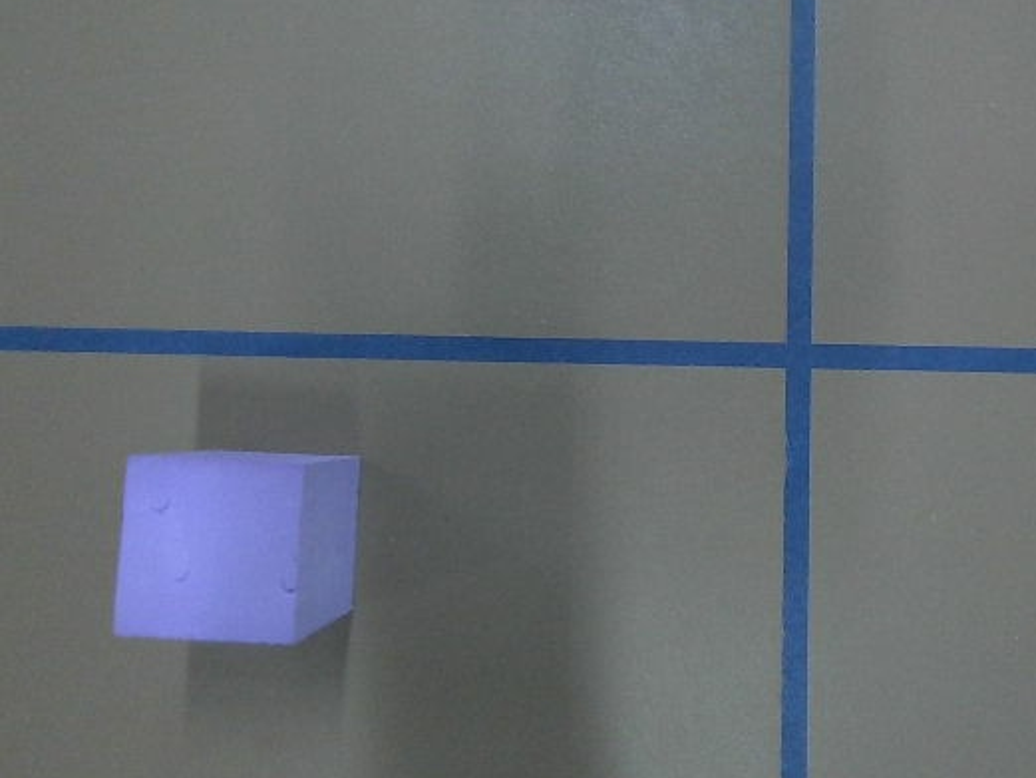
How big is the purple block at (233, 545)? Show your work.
Physical size ≈ 7.9 cm
Edge pixels: (122, 541), (354, 551)
Size in the image = √((354 - 122)² + (551 - 541)²) = 232 px
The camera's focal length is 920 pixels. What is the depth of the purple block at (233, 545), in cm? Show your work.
Depth = focal length · physical size / size in the image = 920 · 7.9 / 232 = 31.3 cm
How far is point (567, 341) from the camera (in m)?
0.367
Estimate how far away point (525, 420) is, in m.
0.365
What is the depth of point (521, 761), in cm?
35.4
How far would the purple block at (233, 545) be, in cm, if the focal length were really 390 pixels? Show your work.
Depth = focal length · physical size / size in the image = 390 · 7.9 / 232 = 13.3 cm
